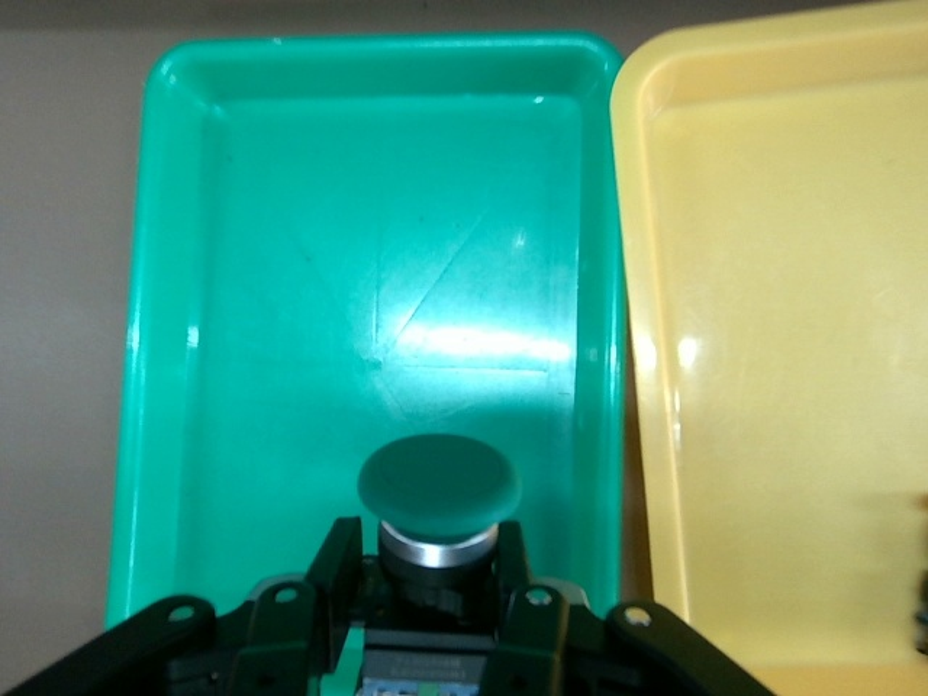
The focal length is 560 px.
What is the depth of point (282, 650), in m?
0.094
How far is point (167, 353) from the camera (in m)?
0.299
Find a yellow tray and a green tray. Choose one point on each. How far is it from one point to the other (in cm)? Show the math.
Yellow tray: at (772, 148), depth: about 28.7 cm
Green tray: at (379, 257), depth: about 30.2 cm
Difference in the image plane: about 21.2 cm
Depth difference = 30.2 - 28.7 = 1.5 cm
Straight-line distance = sqrt(difference in the image plane^2 + depth difference^2) = sqrt(21.2^2 + 1.5^2) = 21.3 cm
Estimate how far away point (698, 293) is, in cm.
28.5
